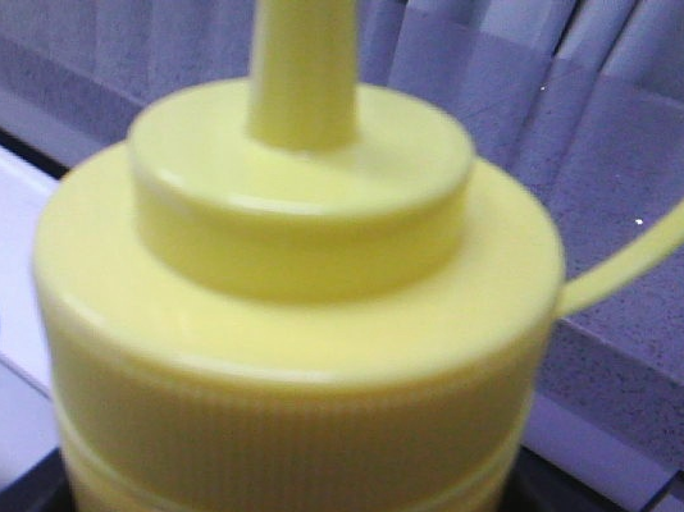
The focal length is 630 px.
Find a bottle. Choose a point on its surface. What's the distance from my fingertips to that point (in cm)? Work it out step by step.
Where the fingertips would meet: pixel (296, 465), depth: about 11.7 cm
Bottle: pixel (302, 300), depth: about 6.0 cm
Forward = object depth - fingertip depth = 6.0 - 11.7 = -5.7 cm
Right of the fingertips: about -0.1 cm
Down from the fingertips: about -3.1 cm
Distance = sqrt(forward^2 + right^2 + down^2) = sqrt((-5.7)^2 + (-0.1)^2 + (-3.1)^2) = 6.5 cm
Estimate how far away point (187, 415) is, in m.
0.058
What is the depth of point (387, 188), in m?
0.060
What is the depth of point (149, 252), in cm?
6.6
